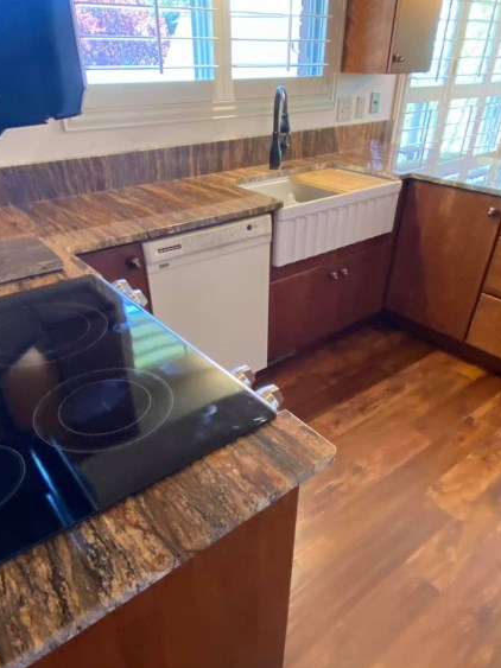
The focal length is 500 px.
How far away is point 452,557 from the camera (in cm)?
157

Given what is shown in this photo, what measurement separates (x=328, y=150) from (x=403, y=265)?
74cm

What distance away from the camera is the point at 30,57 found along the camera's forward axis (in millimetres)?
782

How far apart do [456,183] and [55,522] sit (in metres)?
2.30

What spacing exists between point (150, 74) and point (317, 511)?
1.80 meters

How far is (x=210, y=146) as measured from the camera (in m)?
2.33

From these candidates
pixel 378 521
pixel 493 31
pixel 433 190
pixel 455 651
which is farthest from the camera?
pixel 493 31

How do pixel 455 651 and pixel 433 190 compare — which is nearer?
pixel 455 651

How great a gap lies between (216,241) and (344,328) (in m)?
1.14

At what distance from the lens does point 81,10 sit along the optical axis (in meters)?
1.86

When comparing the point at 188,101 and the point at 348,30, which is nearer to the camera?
the point at 188,101

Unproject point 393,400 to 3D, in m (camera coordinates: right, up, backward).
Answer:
(0.66, -0.32, -2.29)

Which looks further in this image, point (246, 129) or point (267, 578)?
point (246, 129)

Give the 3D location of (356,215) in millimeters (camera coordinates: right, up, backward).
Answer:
(472, 513, -2288)

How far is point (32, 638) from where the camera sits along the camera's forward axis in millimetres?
475

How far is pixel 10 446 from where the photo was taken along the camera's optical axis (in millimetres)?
710

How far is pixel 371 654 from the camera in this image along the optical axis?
4.25ft

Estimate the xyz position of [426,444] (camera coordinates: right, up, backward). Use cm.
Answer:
(73, -46, -204)

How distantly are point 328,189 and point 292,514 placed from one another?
1.82 m

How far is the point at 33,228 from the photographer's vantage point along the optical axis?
1.66 metres

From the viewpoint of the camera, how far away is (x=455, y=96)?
3.66 meters

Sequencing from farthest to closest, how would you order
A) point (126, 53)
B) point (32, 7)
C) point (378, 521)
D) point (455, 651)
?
1. point (126, 53)
2. point (378, 521)
3. point (455, 651)
4. point (32, 7)

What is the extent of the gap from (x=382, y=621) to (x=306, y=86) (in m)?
2.37
